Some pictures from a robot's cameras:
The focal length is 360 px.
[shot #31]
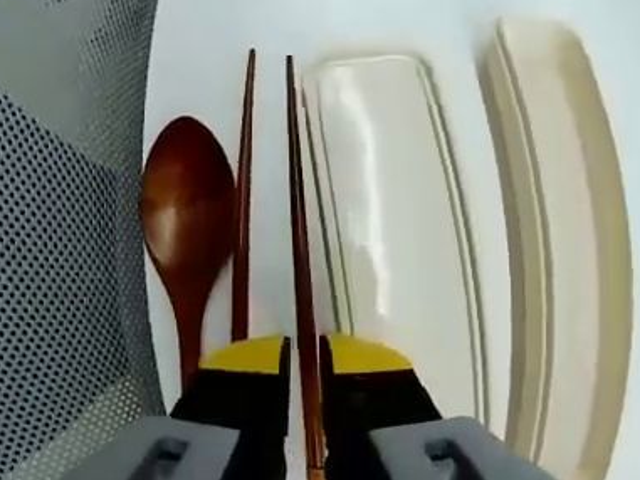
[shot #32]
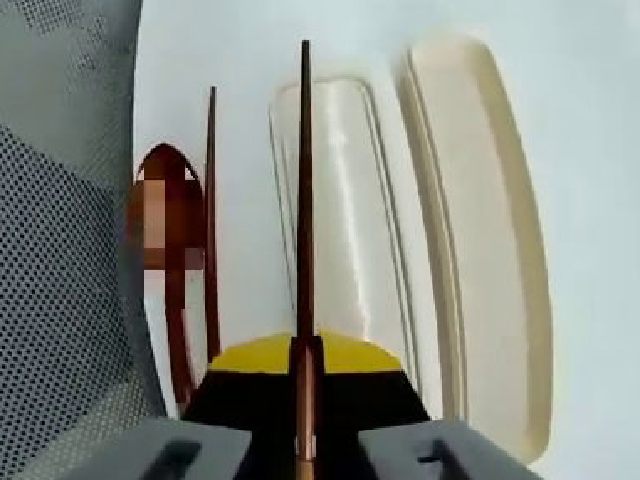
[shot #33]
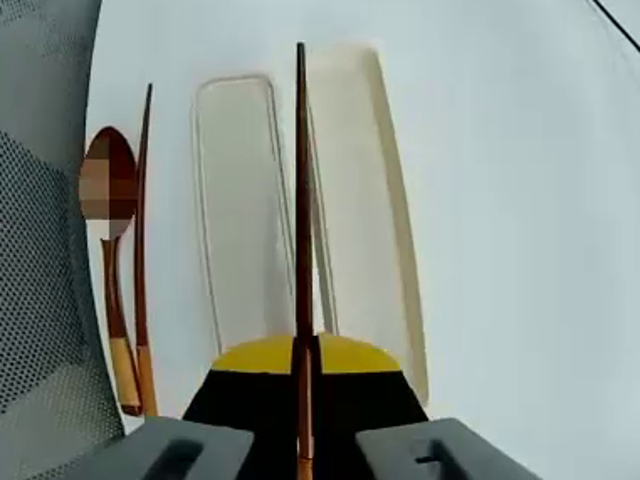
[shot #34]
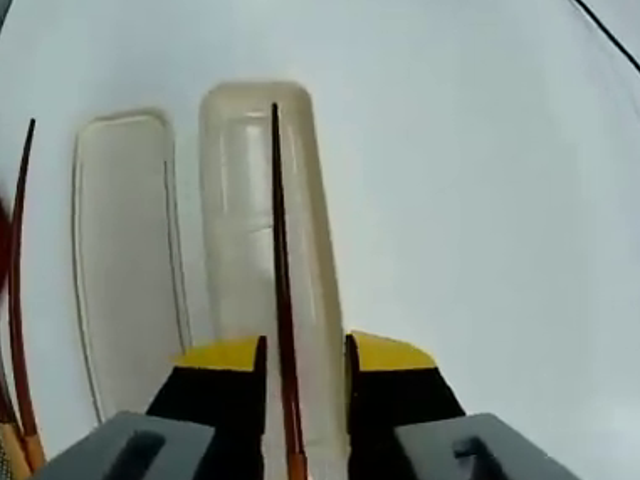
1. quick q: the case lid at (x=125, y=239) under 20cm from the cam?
yes
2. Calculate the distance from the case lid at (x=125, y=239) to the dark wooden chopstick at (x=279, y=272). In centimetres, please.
approx. 7.5cm
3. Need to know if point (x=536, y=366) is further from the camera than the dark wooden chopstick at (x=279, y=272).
yes
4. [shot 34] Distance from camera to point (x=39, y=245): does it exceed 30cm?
no
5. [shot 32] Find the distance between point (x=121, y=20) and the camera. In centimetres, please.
approx. 18.7cm
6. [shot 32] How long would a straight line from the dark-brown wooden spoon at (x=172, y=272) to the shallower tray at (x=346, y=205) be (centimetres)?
approx. 9.3cm
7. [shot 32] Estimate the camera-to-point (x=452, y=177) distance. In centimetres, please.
approx. 17.1cm
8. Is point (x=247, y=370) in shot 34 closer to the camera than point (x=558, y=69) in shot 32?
yes
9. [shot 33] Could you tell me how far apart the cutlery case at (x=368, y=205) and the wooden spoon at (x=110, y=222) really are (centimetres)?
approx. 16.0cm
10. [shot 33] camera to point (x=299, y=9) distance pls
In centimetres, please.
approx. 23.1cm
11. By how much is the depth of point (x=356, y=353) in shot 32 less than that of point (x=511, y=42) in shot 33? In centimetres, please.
15.7cm
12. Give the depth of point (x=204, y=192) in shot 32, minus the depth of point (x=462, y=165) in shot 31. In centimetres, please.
4.0cm
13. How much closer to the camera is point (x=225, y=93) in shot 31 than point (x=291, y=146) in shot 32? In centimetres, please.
3.8cm
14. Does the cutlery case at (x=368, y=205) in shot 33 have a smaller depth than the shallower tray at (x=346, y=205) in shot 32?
no
